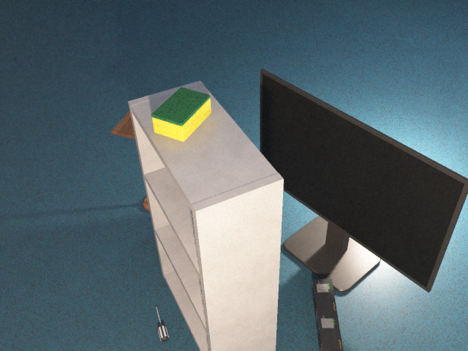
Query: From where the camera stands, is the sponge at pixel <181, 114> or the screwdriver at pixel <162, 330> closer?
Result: the sponge
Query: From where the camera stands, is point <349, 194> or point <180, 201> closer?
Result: point <180, 201>
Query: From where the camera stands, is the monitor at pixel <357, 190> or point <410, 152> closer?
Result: point <410, 152>
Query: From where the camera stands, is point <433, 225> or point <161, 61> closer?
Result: point <433, 225>
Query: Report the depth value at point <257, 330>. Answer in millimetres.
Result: 1085 mm
